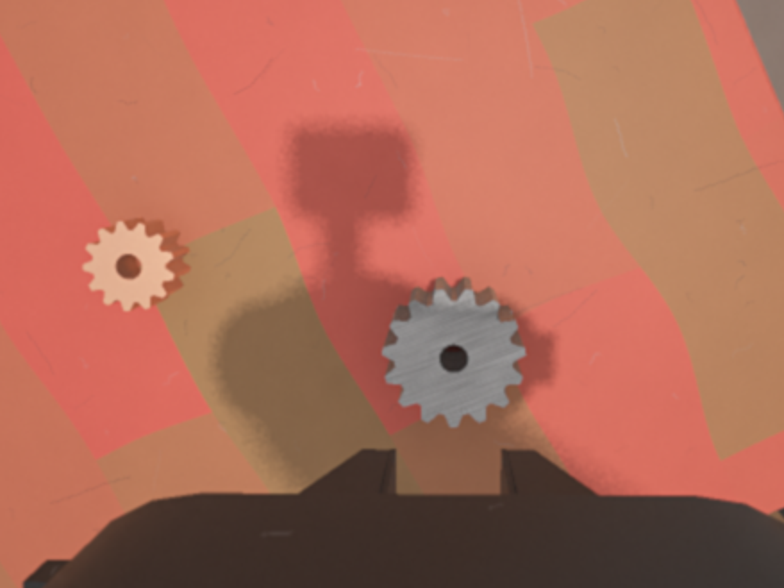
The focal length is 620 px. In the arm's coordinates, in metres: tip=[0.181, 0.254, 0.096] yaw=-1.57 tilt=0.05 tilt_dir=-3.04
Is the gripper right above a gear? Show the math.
Gear: pixel (454, 372)
Spot straight below the gripper: (447, 329)
Gap right in the image ~ 0.002 m
Gap up in the image ~ -0.009 m
Image right, in the arm's axes = (cos(yaw), sin(yaw)) = (cos(-1.57), sin(-1.57)) = (0.001, -1.000)
Image up, in the arm's axes = (-sin(yaw), cos(yaw)) = (1.000, 0.001)
Move = gap right * image right + gap up * image up = 0.002 * (0.001, -1.000) + (-0.009) * (1.000, 0.001) = (-0.009, -0.002) m
New position = tip + move = (0.181, 0.254) + (-0.009, -0.002) = (0.172, 0.252) m
Length of the move = sqrt((-0.009)**2 + (-0.002)**2) = 0.009 m
Lined up (within 0.02 m)? 0.009 < 0.02, so yes
